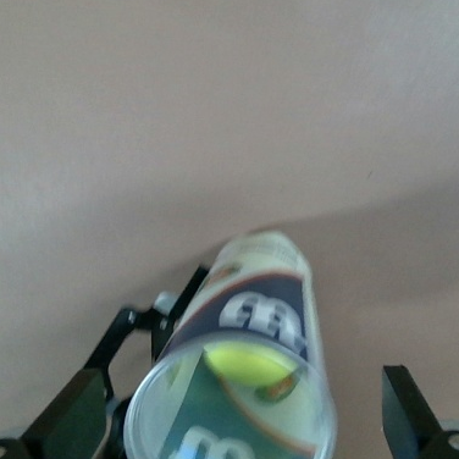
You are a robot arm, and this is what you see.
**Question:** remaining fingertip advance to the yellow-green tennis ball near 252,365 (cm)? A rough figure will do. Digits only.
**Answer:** 2

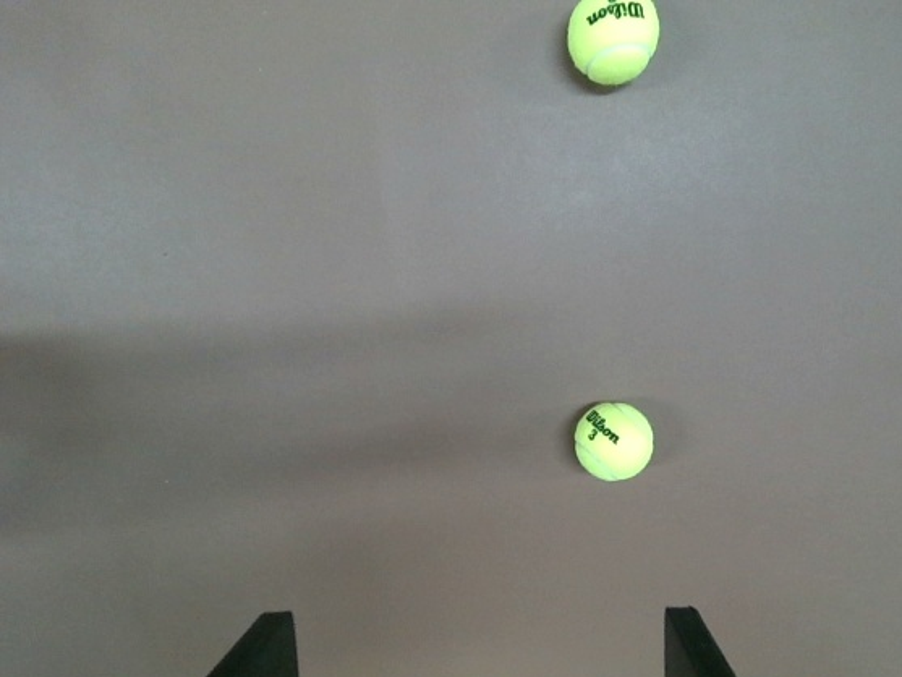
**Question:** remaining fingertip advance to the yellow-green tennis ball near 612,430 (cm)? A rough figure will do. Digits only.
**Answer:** 36

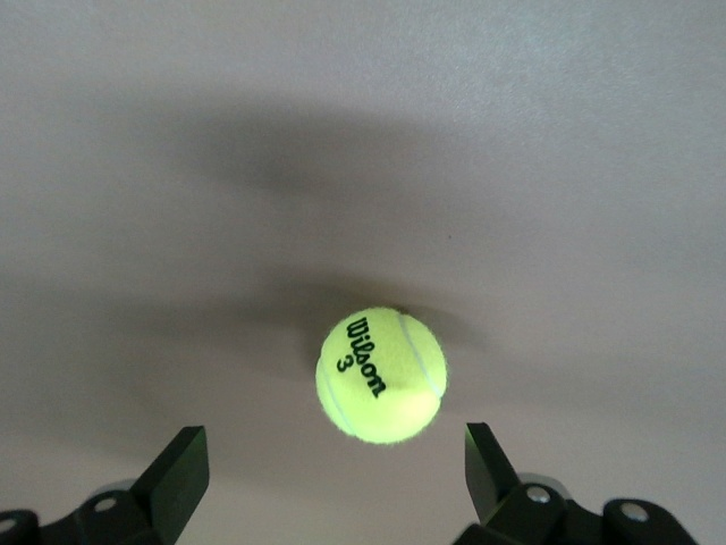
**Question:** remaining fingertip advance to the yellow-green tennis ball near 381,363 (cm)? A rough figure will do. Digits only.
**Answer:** 4

